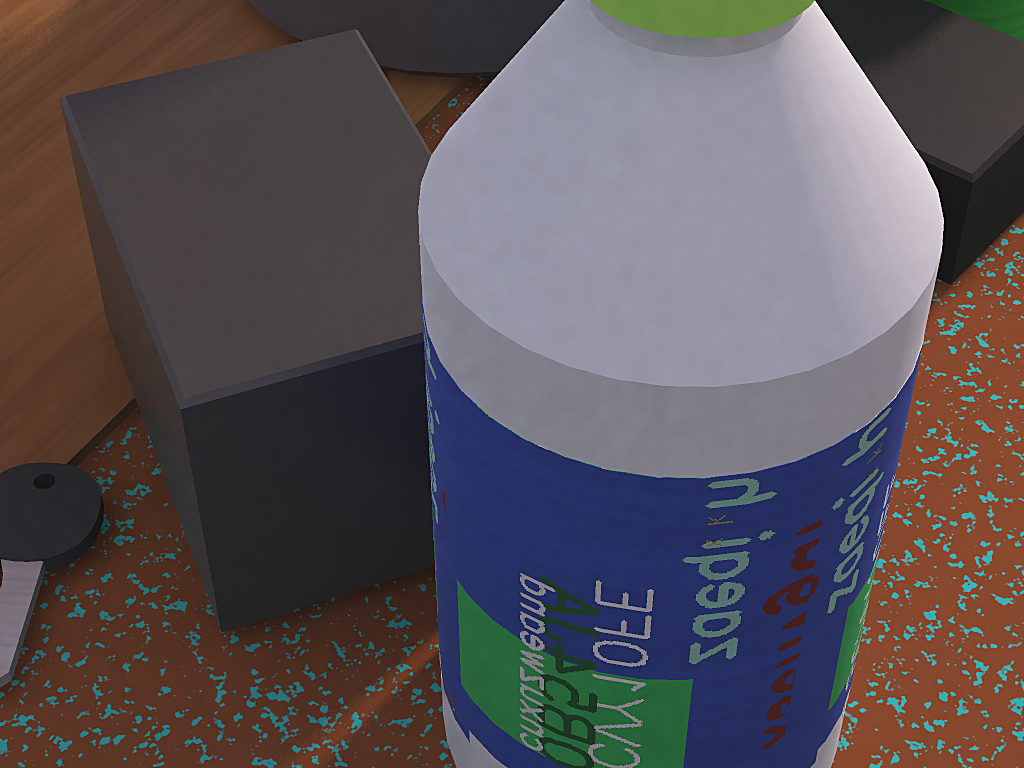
(1) What is the depth value of the key at pixel <39, 540> (cm)? Return JSON.
Solution: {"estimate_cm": 34.3}
(2) how much further back is the block at pixel <270, 312> compared to the point at <819, 393>
Report lengths in cm. Return JSON.
Solution: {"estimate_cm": 7.7}
(3) Not the pixel distance, the real one: how far is the key at pixel <39, 540> from the block at pixel <270, 312> (cm)? Return JSON.
Solution: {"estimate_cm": 7.2}
(4) camera to the point at <810, 528> distance pls
Report lengths in cm. Return JSON.
Solution: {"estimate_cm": 24.8}
